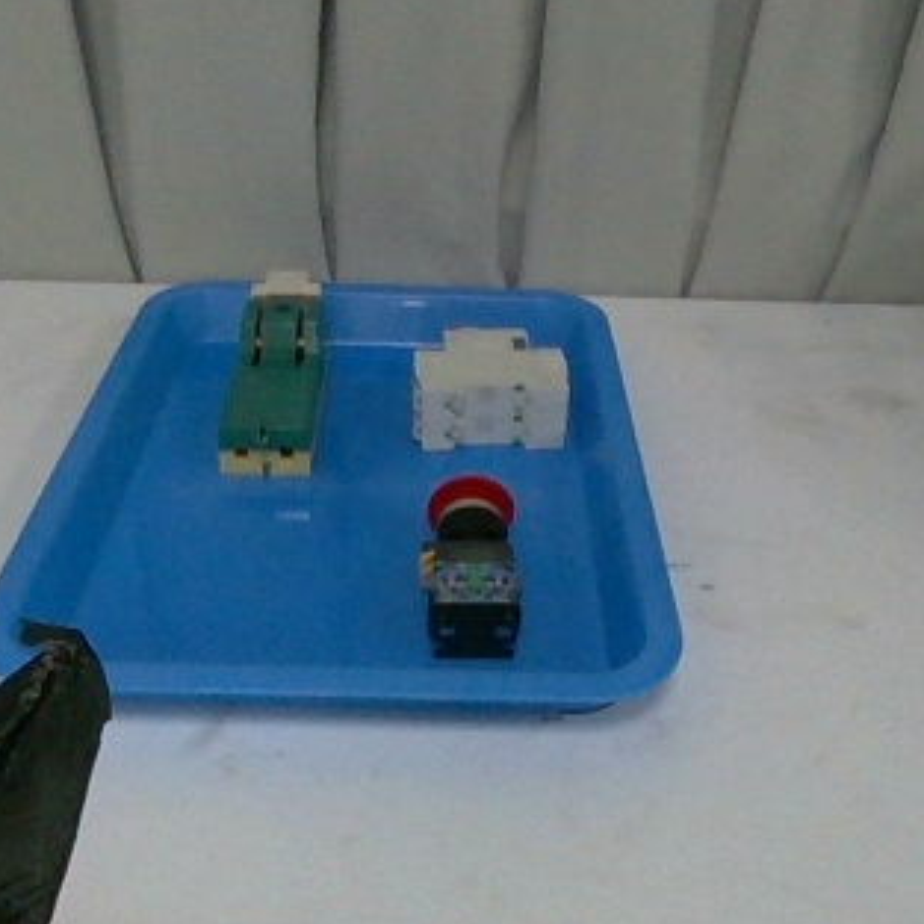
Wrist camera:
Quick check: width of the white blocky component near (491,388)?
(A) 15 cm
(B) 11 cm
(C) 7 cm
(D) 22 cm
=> C
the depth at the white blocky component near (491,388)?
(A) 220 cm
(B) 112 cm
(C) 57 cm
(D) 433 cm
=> C
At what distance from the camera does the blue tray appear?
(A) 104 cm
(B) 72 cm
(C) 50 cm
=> C
